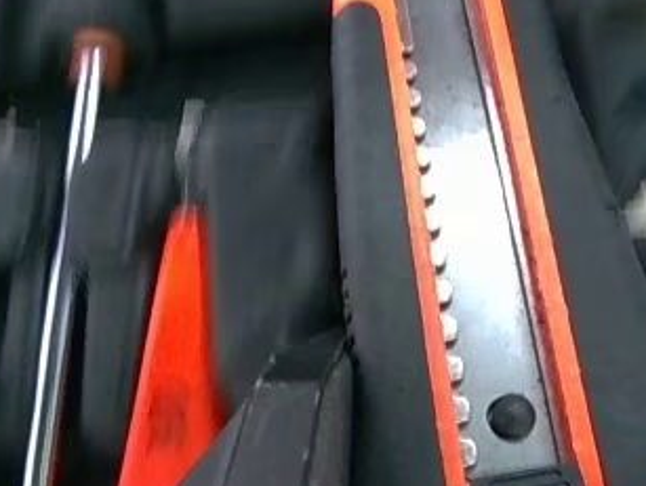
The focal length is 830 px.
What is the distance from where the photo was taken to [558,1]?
0.117 m

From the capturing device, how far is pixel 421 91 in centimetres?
11.9

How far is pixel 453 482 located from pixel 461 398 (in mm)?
11

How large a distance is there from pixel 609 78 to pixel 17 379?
0.097 meters

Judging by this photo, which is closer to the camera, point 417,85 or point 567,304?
point 567,304

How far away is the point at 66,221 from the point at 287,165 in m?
0.038

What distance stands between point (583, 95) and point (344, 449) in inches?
2.27

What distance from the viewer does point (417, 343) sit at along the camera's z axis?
0.096 metres

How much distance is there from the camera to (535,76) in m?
0.113

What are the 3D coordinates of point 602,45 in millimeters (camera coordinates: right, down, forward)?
(37, -26, 108)

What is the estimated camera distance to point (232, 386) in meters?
0.109

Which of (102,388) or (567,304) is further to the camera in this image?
(102,388)

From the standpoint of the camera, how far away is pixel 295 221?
113 mm

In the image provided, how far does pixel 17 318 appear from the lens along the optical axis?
5.33 inches

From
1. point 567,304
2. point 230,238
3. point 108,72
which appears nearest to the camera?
point 567,304

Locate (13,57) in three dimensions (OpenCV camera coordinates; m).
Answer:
(-0.056, -0.034, 0.164)

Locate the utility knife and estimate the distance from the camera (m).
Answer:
(487,415), 0.092 m

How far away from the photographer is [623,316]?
0.094m
